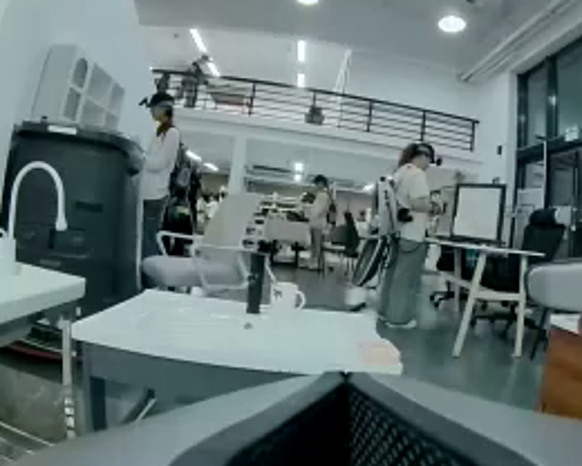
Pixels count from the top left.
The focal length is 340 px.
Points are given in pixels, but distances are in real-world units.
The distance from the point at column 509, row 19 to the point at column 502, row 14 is 159 millimetres.
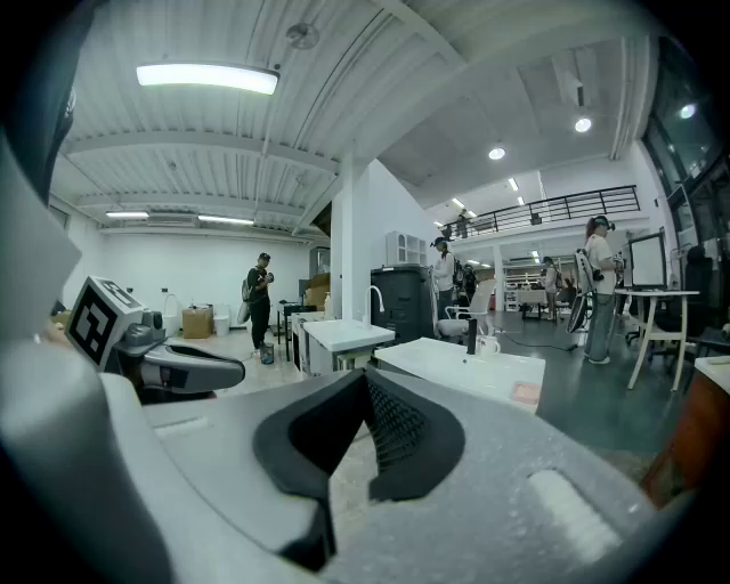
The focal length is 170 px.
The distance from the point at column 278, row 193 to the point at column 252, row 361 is 2768 millimetres.
